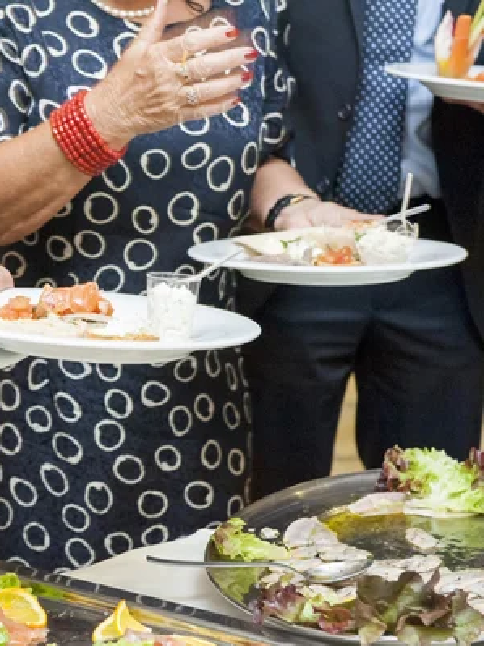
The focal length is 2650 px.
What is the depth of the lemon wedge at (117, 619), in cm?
204.4
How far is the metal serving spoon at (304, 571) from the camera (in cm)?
215.1
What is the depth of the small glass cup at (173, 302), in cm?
220.8
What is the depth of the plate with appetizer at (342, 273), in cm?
258.1
